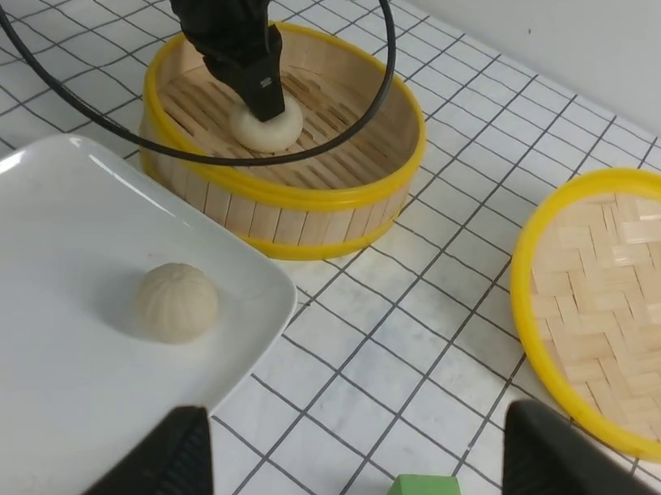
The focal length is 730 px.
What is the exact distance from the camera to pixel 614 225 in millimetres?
558

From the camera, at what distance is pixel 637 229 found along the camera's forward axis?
56.1 centimetres

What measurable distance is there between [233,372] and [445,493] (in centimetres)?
14.5

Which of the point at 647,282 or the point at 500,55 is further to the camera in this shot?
the point at 500,55

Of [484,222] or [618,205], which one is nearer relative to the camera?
[618,205]

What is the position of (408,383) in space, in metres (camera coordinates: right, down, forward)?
(0.052, 0.092, 0.491)

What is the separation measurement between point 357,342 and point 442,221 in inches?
6.41

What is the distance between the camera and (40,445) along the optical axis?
0.398 metres

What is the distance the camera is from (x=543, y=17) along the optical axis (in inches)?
31.89

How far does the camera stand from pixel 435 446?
46.1cm

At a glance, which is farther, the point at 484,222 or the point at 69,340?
the point at 484,222

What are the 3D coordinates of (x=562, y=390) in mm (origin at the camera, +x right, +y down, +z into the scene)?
(152, 94, 481)

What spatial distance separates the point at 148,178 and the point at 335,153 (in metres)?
0.153

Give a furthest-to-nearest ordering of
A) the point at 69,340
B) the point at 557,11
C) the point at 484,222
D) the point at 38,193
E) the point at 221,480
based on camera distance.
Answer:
the point at 557,11
the point at 484,222
the point at 38,193
the point at 69,340
the point at 221,480

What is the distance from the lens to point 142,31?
707 millimetres

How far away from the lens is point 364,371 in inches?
19.24

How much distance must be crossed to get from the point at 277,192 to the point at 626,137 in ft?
1.500

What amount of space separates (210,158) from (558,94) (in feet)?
1.552

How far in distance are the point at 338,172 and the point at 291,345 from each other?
0.517 feet

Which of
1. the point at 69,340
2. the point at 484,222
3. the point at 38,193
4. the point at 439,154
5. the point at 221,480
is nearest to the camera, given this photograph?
the point at 221,480

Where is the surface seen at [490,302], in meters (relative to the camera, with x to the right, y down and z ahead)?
(0.122, 0.043, 0.562)

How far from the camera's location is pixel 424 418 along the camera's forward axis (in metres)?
0.474

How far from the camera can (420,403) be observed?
0.481 meters
